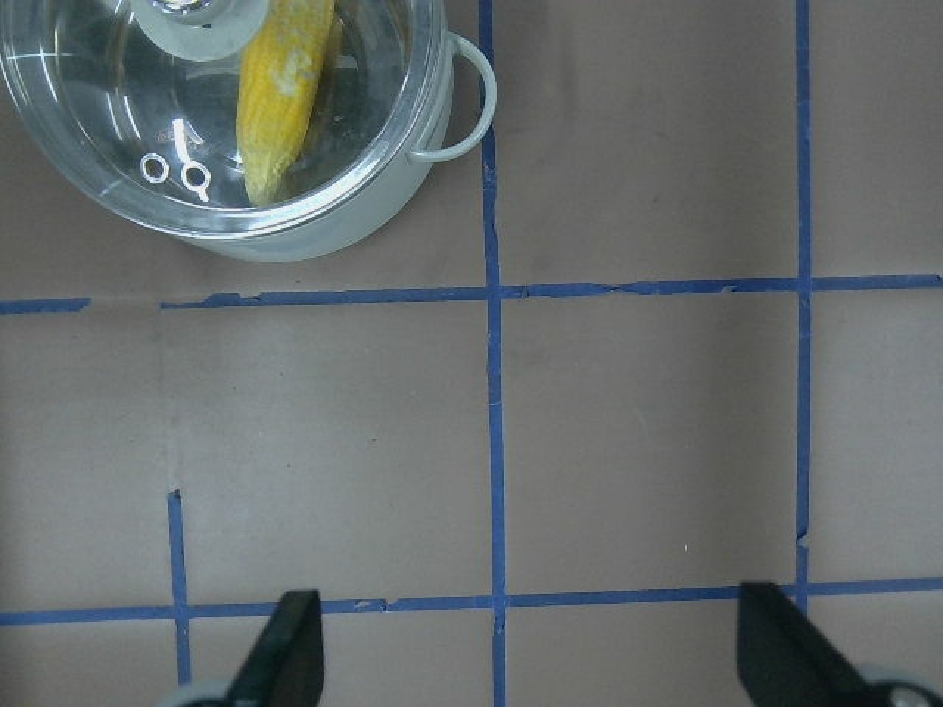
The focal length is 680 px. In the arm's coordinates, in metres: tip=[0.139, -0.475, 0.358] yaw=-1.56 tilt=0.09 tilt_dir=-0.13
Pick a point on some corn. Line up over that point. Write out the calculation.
Corn: pixel (283, 59)
Going straight down, the gripper lands at: (487, 428)
Gap right in the image ≈ -0.121 m
Gap up in the image ≈ 0.236 m
Image right, in the arm's axes = (cos(yaw), sin(yaw)) = (cos(-1.56), sin(-1.56)) = (0.011, -1.000)
Image up, in the arm's axes = (-sin(yaw), cos(yaw)) = (1.000, 0.011)
Move = gap right × image right + gap up × image up = -0.121 × (0.011, -1.000) + 0.236 × (1.000, 0.011) = (0.235, 0.124) m
Goal = tip + move = (0.139, -0.475) + (0.235, 0.124) = (0.374, -0.351) m
Length of the move = √(0.235² + 0.124²) = 0.266 m
Lined up already (within 0.02 m)? 0.266 ≥ 0.02, so no
